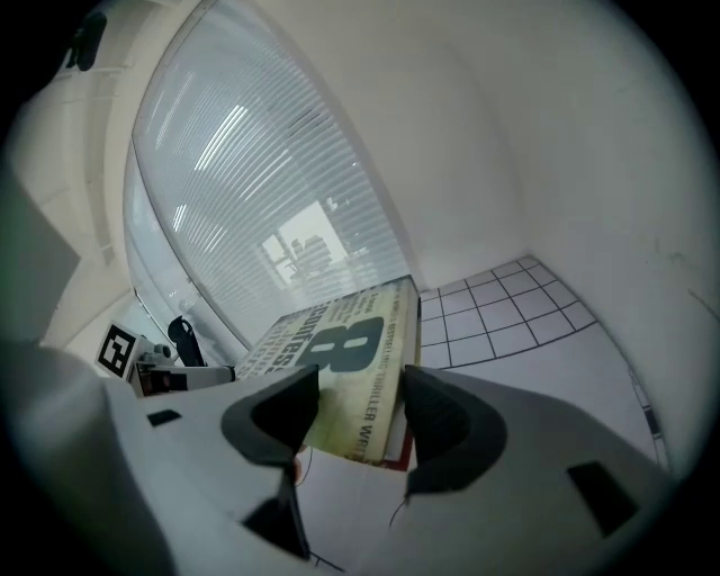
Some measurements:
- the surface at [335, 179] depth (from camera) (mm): 374
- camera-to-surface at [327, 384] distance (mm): 99
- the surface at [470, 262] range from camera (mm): 350
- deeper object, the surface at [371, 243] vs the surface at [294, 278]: surface at [294, 278]
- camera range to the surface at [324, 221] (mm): 431
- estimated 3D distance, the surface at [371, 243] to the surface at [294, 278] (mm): 294
